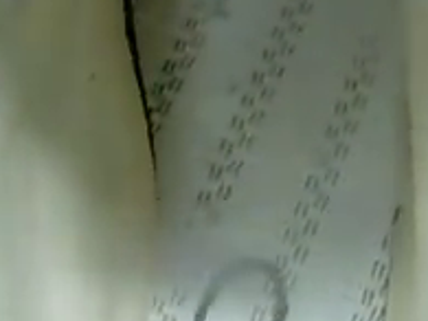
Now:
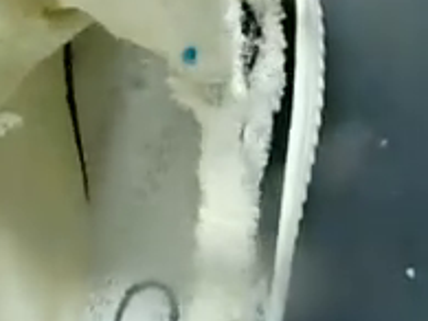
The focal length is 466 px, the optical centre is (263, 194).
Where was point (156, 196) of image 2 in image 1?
[250, 150]
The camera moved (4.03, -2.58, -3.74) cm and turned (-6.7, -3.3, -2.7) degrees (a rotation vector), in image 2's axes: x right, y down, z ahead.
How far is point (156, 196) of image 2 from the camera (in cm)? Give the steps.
In image 1: (250, 150)
Lens distortion: small
Corrected for the turn = (250, 150) rotated by (6.7, 3.3, 2.7) degrees = (280, 94)
Disparity in x = 280 - 156 = 124 px
Pixels from centre = 280 - 263 = 17 px
Depth = (focal length · move right - pixels from centre · move ahead) / disparity = (466 · 4.03 - 17 · (-3.74)) / 124 = (1877.98 - (-63.58)) / 124 = 1941.56 / 124 = 15.7 cm
